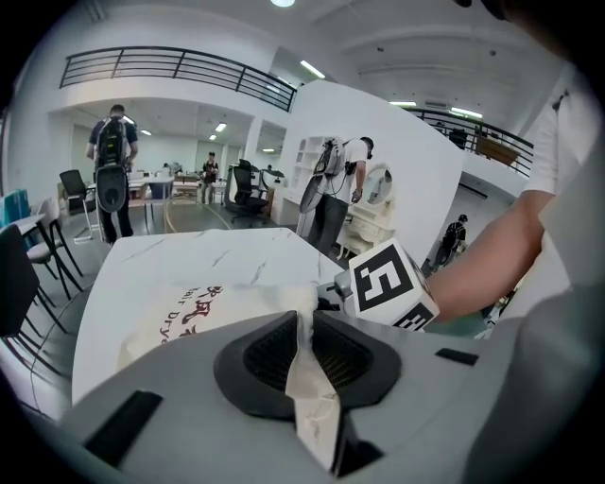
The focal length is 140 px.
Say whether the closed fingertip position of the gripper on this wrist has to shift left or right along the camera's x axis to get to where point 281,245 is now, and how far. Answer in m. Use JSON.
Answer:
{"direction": "left", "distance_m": 0.094}

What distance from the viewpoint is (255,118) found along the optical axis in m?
2.867

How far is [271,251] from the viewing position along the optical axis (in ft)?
1.589

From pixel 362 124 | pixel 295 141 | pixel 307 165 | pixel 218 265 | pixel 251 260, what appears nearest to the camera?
pixel 218 265

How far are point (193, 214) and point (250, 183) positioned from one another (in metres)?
1.350

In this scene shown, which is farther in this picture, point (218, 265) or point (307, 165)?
point (307, 165)

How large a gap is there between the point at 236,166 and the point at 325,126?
6.527 ft

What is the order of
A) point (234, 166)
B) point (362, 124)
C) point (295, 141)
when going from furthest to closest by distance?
point (295, 141)
point (234, 166)
point (362, 124)

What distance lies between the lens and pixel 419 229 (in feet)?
5.373

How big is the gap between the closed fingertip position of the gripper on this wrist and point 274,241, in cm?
47.0

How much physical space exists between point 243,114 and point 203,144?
3203mm

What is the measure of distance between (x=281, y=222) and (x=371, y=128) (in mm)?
2444

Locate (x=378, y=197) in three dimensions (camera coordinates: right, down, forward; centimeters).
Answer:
(114.0, -67.9, 197.0)

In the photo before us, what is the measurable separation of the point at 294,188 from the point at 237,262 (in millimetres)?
2996

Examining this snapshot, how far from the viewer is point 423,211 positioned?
1568 millimetres

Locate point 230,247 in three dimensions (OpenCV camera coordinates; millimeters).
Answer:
(-240, 18, 438)

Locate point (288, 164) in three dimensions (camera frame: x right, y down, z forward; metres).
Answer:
(-0.375, -1.975, 3.394)

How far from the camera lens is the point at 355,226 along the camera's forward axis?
1883mm

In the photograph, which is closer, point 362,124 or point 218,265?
point 218,265

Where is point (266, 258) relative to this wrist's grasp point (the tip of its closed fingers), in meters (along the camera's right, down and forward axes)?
(-0.126, 0.000, 0.331)

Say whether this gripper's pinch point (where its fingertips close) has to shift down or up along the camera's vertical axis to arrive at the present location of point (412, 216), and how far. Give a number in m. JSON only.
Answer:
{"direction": "up", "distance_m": 0.397}

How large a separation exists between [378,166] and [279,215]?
2.021 metres

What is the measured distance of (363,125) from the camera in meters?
1.947

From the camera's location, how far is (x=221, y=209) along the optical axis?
3.019 metres

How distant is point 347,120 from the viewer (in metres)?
2.129

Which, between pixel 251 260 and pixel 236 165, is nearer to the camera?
pixel 251 260

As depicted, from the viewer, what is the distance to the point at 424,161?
56.62 inches
